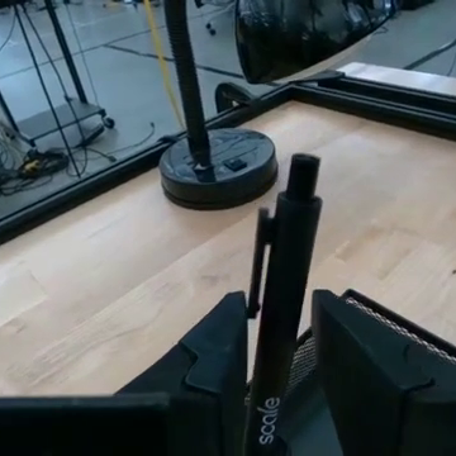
Measured at the fingertips, my distance to the black pen is 1 inch.
